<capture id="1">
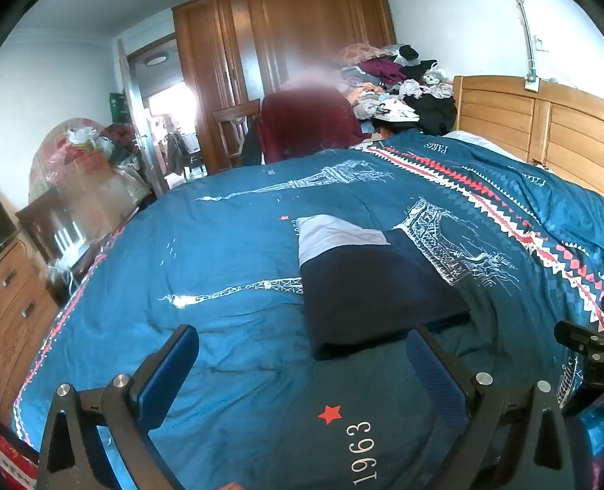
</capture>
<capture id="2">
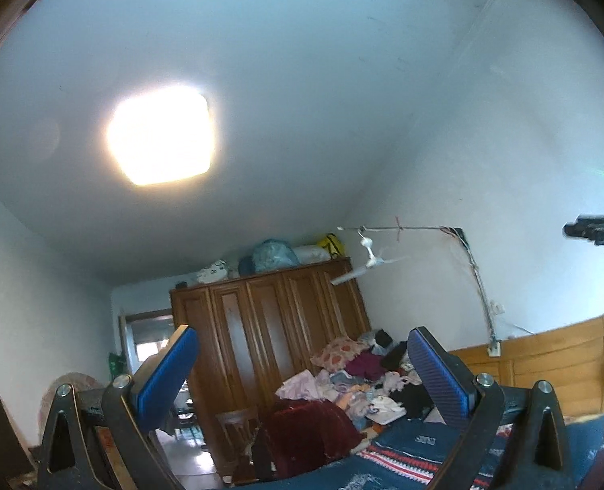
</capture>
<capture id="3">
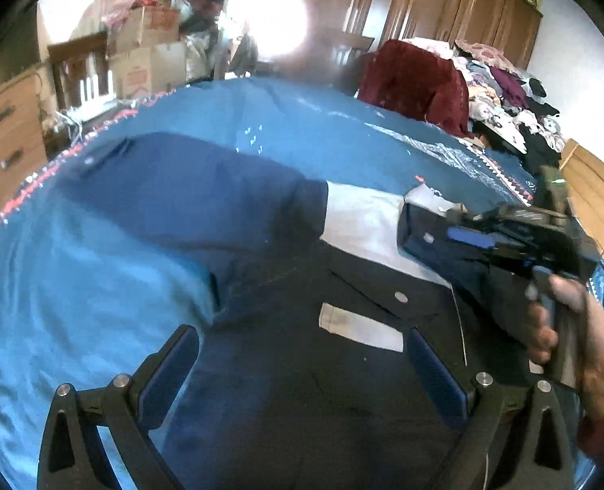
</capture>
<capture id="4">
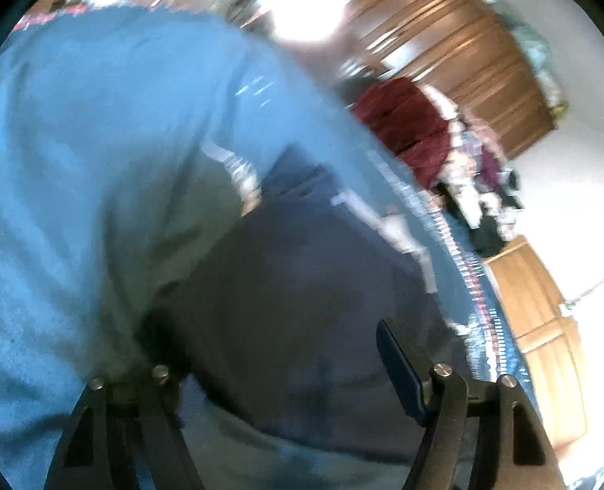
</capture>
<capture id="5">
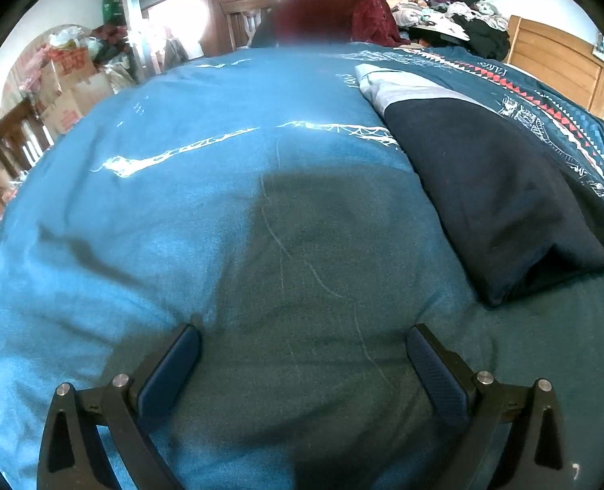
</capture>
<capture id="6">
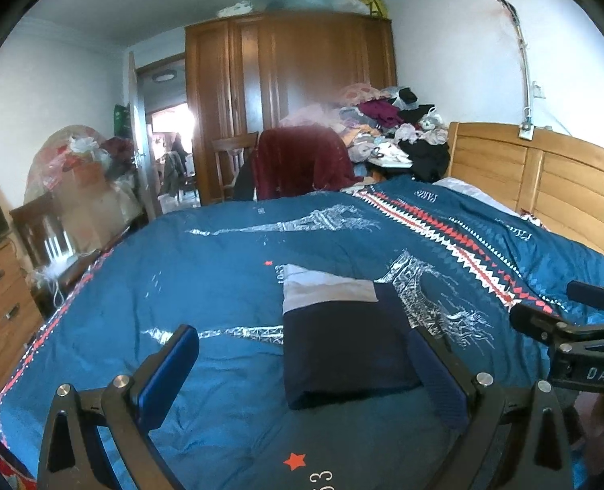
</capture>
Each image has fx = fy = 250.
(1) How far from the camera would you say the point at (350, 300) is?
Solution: 522 mm
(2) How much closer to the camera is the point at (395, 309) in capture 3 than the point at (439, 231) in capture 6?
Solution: 603 mm
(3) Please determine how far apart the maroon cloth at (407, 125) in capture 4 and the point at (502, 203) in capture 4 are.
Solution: 956 mm
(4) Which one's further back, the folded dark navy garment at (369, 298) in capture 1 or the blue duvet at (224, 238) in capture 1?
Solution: the blue duvet
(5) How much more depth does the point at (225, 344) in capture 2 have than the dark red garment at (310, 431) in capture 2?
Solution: 668 mm
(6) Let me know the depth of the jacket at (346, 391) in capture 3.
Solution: 160 mm
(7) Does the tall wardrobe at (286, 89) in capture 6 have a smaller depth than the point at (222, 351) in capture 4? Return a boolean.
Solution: false
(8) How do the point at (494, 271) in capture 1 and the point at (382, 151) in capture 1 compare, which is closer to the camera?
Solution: the point at (494, 271) in capture 1
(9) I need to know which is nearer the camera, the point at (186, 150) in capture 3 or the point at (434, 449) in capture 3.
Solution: the point at (434, 449) in capture 3
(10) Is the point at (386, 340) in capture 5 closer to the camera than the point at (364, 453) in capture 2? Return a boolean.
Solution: true
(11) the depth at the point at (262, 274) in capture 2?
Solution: 2409 mm
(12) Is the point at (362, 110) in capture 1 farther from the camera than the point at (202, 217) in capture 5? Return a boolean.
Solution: true
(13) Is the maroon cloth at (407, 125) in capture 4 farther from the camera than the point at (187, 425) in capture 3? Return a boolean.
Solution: true
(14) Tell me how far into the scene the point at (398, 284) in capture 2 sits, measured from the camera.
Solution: 1987 mm
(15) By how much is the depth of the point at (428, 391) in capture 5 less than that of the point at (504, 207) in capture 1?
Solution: 477 mm
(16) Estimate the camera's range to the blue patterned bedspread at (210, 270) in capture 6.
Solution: 710 mm
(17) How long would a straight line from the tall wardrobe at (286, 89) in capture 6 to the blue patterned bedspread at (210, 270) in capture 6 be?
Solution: 1871 mm
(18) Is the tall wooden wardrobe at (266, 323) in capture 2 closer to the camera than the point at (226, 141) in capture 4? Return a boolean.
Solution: false
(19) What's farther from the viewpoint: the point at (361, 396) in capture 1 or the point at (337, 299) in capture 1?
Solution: the point at (337, 299) in capture 1
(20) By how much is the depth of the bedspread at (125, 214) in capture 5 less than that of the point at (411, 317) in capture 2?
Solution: 1700 mm
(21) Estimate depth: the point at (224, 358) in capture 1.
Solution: 361 mm
